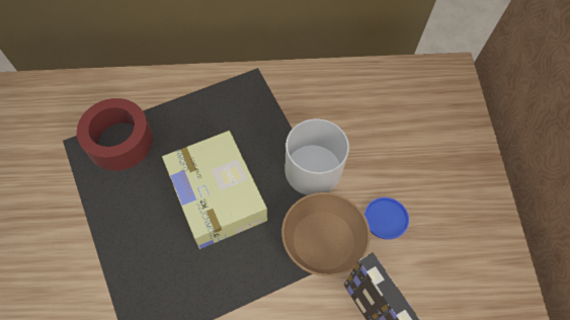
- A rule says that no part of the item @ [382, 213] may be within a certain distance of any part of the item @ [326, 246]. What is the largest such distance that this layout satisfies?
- 1.5 centimeters
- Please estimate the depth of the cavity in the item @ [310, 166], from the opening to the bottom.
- 7.9 centimeters
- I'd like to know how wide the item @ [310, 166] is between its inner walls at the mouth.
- 9.2 centimeters
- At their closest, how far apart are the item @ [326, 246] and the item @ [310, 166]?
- 1.1 centimeters
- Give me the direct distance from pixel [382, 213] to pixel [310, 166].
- 14.0 centimeters
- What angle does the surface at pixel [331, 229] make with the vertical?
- 90 degrees
